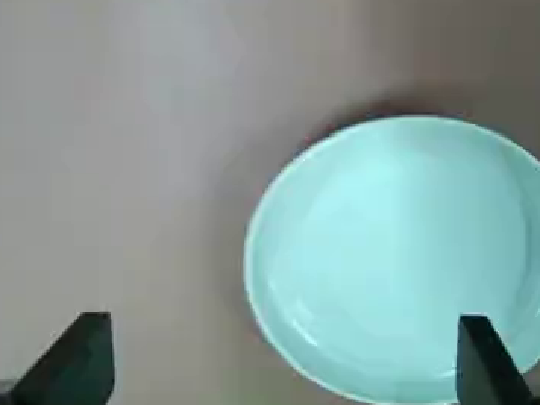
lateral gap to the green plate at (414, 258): right 0.062 metres
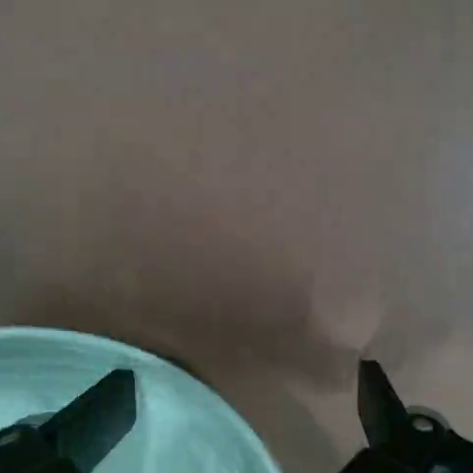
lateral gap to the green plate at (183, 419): left 0.024 metres
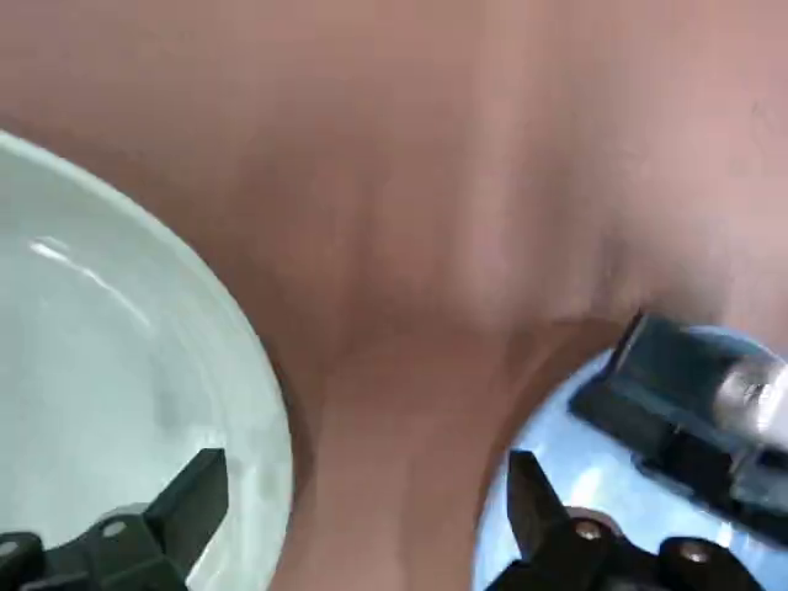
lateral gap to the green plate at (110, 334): left 0.083 metres
